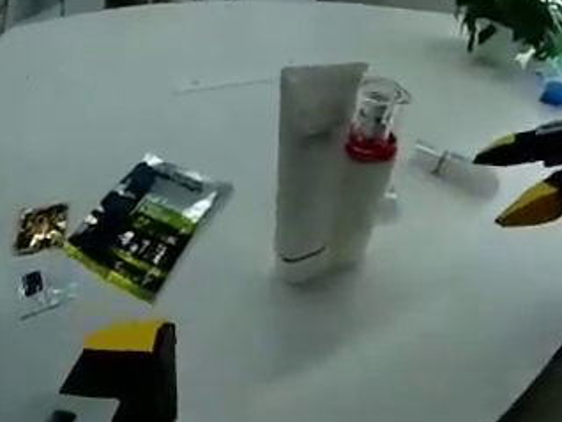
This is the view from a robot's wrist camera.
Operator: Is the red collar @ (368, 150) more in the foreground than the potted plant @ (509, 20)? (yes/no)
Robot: Yes
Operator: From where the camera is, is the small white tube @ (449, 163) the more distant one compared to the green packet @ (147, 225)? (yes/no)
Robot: Yes
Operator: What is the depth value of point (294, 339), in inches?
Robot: 11.0 in, roughly.
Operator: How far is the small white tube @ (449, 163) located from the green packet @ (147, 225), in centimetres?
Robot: Around 36.0 cm, point to point.
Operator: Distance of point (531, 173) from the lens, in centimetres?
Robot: That's 47.3 cm.
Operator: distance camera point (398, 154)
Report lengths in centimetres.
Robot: About 47.7 cm.
